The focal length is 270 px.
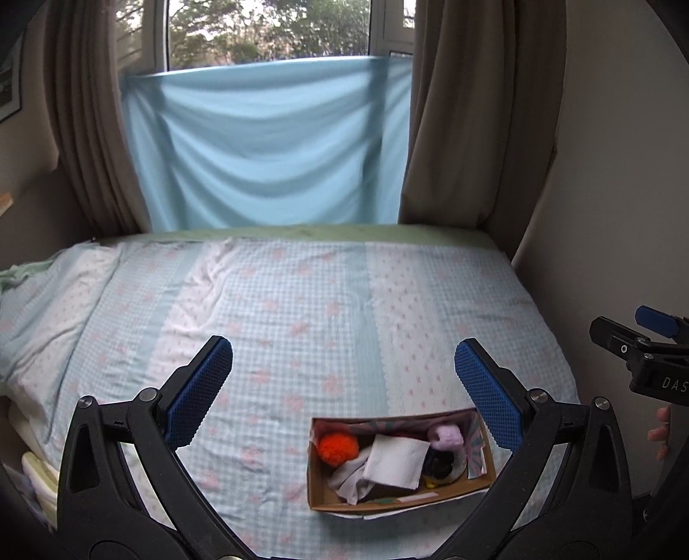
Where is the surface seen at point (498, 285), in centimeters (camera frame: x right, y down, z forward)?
(50.1, 7.3, 76.2)

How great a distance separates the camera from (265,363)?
0.567 metres

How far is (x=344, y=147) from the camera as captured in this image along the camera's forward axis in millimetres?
1001

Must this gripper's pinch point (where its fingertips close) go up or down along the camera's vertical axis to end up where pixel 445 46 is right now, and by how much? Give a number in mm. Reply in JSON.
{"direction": "up", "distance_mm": 681}

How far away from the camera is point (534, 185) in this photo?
0.812 meters

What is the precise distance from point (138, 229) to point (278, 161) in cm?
73.8

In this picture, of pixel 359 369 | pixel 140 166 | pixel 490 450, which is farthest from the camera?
pixel 140 166

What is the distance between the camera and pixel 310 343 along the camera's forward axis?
616 mm

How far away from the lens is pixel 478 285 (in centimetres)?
76.4

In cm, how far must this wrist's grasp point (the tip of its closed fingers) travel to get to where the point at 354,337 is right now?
52.4

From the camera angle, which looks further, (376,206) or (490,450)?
(376,206)

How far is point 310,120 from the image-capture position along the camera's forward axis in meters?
0.915

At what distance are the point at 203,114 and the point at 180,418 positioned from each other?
3.714ft

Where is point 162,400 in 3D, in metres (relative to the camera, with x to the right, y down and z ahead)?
(-0.061, 0.046, 0.064)

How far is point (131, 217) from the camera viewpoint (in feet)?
2.955

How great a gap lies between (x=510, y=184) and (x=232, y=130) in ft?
3.652

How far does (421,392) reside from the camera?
526mm

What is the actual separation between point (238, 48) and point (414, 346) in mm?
1172

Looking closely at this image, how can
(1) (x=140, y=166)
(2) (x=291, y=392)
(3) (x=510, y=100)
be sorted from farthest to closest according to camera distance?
(1) (x=140, y=166), (3) (x=510, y=100), (2) (x=291, y=392)

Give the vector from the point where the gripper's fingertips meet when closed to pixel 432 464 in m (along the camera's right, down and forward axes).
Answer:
(0.158, 0.326, 0.225)

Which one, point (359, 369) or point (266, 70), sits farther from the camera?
point (266, 70)

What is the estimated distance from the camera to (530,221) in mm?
902

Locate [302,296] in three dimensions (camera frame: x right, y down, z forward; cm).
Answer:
(-11.6, 8.9, 72.2)

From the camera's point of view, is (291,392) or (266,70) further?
(266,70)

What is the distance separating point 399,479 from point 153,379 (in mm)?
595

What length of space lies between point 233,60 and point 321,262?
0.854 metres

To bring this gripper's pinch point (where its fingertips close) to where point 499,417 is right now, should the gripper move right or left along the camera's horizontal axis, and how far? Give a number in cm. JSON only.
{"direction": "right", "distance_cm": 5.5}
